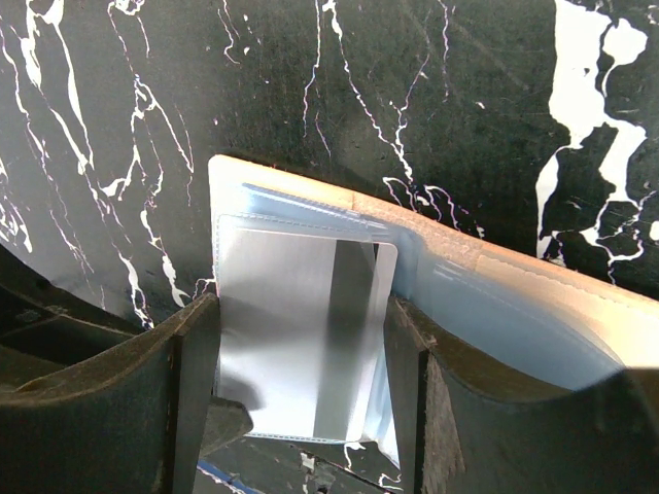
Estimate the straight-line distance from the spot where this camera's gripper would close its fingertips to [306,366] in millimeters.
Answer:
23

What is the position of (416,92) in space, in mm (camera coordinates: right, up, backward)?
(23, 41, -119)

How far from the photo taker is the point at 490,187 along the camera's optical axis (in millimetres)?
120

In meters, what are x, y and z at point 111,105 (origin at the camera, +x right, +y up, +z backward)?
(-0.091, 0.059, -0.184)

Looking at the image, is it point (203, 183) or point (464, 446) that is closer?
point (464, 446)

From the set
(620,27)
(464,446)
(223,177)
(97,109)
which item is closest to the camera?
(464,446)

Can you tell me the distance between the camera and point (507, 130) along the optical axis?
112mm

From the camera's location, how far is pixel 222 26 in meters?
0.14

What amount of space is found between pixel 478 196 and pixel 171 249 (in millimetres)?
143

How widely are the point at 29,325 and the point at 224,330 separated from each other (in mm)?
61

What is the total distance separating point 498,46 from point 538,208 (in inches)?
1.63

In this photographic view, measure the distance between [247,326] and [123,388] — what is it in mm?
76

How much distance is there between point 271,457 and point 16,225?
217 millimetres

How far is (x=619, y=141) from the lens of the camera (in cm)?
10.1

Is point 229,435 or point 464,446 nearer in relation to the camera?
point 464,446

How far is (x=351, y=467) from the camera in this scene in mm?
212

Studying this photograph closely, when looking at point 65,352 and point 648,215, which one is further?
point 65,352

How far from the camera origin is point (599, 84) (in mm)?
98

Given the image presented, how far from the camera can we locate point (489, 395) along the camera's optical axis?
61 mm

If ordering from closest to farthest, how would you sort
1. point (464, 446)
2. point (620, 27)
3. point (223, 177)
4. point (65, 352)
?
point (464, 446) < point (620, 27) < point (65, 352) < point (223, 177)

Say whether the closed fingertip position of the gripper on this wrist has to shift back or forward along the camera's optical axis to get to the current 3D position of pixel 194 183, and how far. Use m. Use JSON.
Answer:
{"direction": "forward", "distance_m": 0.030}

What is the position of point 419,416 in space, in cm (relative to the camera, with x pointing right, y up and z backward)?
(1.9, -3.7, -9.6)

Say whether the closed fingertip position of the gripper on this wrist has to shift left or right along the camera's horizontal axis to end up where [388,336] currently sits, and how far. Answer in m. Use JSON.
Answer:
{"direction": "right", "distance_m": 0.027}

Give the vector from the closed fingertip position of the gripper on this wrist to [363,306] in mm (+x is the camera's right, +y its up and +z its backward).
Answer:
(20, 0, 7)

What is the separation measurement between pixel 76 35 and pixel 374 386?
17.9 centimetres

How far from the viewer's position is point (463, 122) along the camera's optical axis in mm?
116

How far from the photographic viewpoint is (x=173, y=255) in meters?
0.21
